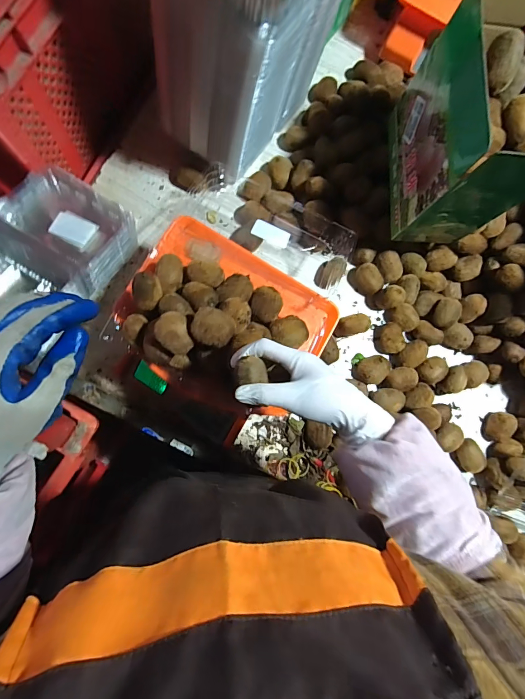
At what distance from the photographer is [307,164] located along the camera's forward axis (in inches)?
25.94

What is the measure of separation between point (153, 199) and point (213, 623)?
0.689m

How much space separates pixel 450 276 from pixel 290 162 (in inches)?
14.90

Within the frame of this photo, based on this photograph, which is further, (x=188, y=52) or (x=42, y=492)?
(x=42, y=492)

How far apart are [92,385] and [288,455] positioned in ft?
1.175

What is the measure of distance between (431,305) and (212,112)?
0.501 m

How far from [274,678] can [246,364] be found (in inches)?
10.04

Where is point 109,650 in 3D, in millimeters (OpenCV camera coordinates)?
(-72, 142, 167)

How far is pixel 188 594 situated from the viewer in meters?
0.187

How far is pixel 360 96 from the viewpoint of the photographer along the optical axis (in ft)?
2.215

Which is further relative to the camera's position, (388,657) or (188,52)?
(188,52)

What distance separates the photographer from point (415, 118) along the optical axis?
0.569m

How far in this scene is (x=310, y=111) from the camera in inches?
27.75

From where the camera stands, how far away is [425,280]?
0.684m

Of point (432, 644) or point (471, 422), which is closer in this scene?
point (432, 644)

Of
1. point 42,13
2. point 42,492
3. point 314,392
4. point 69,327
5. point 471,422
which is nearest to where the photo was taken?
point 69,327

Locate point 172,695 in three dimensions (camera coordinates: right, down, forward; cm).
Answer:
(-3.7, 14.3, 14.7)

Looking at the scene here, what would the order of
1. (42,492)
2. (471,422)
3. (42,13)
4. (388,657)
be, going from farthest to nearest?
(471,422), (42,492), (42,13), (388,657)

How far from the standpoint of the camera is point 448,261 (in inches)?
26.28

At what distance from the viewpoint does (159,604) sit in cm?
18.5

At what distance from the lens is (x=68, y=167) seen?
0.654 m

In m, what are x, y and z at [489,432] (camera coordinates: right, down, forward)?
(0.443, 0.163, 0.695)

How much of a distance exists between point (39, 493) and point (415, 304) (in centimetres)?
75.3
